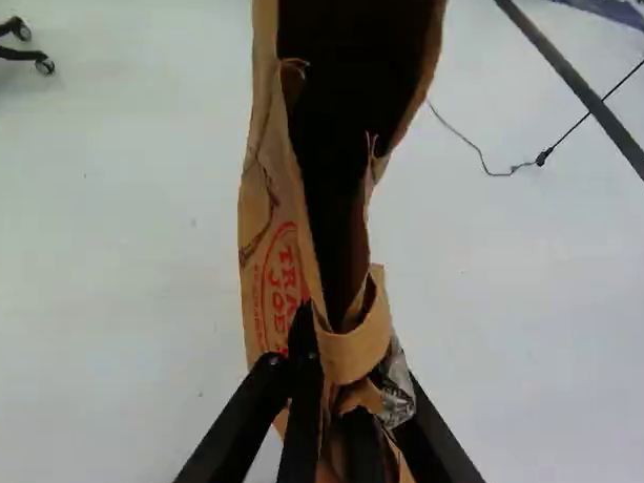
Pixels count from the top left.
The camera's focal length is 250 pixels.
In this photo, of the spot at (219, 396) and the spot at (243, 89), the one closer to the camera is the spot at (219, 396).
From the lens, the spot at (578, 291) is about 108.1 cm away.
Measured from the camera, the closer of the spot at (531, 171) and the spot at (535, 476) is the spot at (535, 476).
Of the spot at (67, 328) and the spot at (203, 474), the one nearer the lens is the spot at (203, 474).
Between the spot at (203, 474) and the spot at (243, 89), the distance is 154.9 cm.
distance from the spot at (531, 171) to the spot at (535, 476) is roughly 142.4 cm
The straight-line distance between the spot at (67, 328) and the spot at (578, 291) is 197.2 cm.
